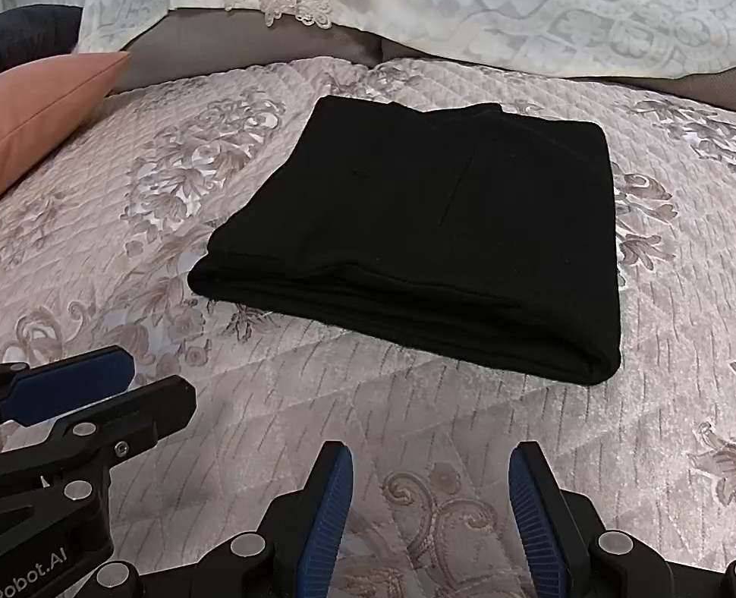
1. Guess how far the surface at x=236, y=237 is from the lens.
Maybe 23.0 cm.
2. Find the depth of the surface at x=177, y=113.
Looks like 52.0 cm.
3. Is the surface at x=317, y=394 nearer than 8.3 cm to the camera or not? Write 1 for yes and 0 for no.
0
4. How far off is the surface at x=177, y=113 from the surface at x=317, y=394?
My estimate is 48.2 cm.
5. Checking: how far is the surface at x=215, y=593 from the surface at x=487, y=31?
Roughly 53.7 cm in a straight line.
